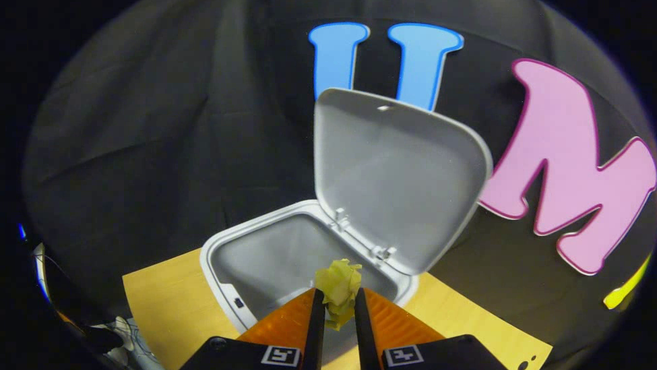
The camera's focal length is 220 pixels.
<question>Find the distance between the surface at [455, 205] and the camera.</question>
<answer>14.2 cm.</answer>
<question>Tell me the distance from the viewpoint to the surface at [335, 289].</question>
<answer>12.2 cm.</answer>
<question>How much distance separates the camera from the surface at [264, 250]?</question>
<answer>30.0 cm.</answer>
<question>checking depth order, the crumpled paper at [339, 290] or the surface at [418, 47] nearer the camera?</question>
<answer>The crumpled paper at [339, 290].</answer>
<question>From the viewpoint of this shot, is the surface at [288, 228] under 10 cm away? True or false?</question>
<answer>False.</answer>
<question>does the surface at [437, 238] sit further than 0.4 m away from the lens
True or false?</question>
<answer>False.</answer>
